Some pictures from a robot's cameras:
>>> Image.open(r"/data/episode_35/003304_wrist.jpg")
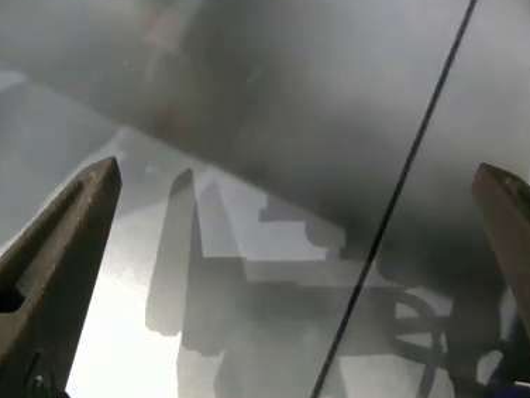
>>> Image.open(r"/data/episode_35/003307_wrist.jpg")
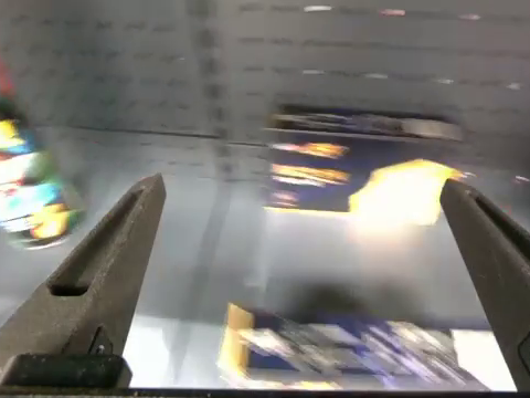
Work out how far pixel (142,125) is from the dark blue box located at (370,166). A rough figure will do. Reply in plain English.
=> The 3D distance between pixel (142,125) and the dark blue box located at (370,166) comes to 0.22 m.
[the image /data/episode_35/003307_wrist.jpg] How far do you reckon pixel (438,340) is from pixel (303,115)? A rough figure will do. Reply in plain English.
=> The estimated distance from pixel (303,115) to pixel (438,340) is 0.21 m.
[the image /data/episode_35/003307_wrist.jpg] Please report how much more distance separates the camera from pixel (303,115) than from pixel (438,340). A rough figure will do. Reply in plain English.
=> The depth gap between pixel (438,340) and the farther pixel (303,115) is 0.13 m.
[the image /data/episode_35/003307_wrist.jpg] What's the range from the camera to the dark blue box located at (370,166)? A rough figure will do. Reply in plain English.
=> The depth of the dark blue box located at (370,166) is 0.31 m.
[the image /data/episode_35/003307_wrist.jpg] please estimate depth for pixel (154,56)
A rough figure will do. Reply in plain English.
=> The distance between the lens and pixel (154,56) is 0.30 m.
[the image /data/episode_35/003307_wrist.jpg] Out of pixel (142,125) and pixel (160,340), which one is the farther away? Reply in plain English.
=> Looking at pixel (142,125) and pixel (160,340), the one further back is pixel (142,125).
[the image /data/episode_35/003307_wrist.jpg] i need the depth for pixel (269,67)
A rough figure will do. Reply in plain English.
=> The distance from the camera to pixel (269,67) is 0.30 m.
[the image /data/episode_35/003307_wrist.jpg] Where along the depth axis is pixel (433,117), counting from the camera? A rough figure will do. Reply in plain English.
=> The distance between the lens and pixel (433,117) is 0.31 m.
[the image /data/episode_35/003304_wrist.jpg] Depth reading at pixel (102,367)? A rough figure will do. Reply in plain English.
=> From the lens, pixel (102,367) is about 0.17 m away.
